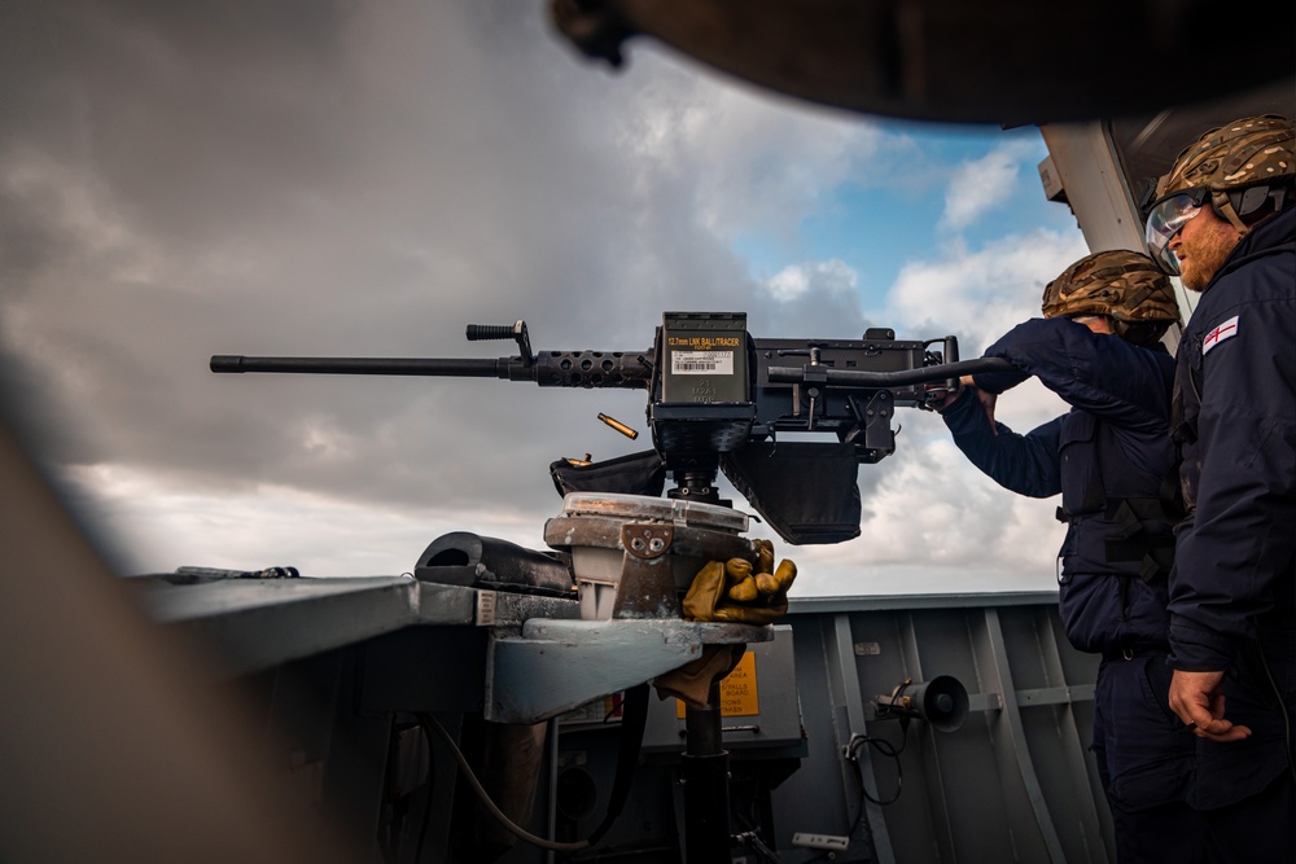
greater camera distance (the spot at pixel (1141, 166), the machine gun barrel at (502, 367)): machine gun barrel at (502, 367)
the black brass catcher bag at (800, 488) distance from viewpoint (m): 1.9
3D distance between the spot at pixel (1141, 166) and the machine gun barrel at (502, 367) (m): 1.5
